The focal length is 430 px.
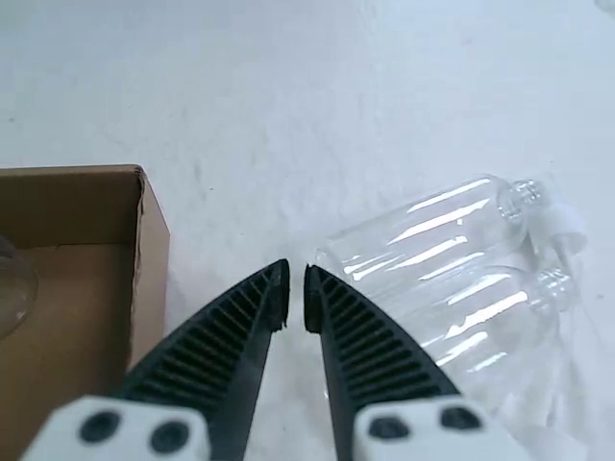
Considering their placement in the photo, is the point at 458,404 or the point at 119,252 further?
the point at 119,252

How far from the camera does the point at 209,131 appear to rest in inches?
10.31

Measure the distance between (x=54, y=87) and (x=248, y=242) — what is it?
6.71 inches

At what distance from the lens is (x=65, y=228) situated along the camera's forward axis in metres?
0.197

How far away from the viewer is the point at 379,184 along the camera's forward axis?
246 mm

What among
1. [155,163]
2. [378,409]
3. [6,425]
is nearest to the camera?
[378,409]

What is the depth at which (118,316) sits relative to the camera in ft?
0.646

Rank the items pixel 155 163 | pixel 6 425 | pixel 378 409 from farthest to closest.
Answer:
1. pixel 155 163
2. pixel 6 425
3. pixel 378 409

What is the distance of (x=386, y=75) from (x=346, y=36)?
50 millimetres

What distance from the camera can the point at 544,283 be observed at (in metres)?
0.216

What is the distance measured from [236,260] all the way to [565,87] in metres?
0.254

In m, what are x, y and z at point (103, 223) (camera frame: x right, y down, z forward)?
(-0.095, -0.003, 0.195)

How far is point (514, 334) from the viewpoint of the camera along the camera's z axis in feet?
0.663

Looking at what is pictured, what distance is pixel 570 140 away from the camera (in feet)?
0.894

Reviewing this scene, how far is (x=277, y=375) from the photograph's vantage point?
189 mm

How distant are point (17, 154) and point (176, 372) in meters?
0.218

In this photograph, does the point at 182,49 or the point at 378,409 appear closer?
the point at 378,409

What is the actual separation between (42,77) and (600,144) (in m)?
0.356

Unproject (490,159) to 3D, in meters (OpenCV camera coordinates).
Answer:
(0.105, -0.043, 0.260)

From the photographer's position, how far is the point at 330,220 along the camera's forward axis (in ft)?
0.759

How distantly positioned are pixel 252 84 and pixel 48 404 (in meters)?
0.212

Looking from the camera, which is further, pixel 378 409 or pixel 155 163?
pixel 155 163

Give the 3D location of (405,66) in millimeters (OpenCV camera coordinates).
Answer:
(63, -115, 304)
